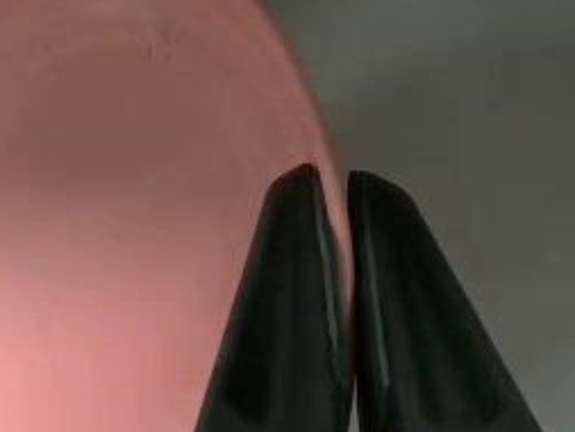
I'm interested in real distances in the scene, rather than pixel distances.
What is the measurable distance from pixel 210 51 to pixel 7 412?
0.304 ft

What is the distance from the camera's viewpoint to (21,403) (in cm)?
16.3

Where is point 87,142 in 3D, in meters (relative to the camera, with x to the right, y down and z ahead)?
(-0.043, -0.016, 0.158)

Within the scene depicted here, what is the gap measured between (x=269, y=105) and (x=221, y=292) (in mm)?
35

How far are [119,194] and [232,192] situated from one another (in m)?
0.03

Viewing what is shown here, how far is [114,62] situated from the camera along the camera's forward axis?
15.1cm

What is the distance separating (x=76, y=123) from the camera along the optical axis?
15.9 cm

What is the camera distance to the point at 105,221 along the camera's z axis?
15.5 centimetres

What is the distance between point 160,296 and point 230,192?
1.05 inches

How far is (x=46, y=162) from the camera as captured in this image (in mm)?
164

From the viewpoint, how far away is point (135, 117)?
0.491 ft

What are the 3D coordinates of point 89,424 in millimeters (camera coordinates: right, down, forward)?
(-41, 43, 152)

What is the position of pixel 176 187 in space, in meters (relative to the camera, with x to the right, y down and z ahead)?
(-0.022, -0.006, 0.144)

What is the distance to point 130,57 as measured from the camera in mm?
149

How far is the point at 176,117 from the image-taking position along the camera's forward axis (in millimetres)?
144

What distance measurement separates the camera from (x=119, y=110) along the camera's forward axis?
0.499ft
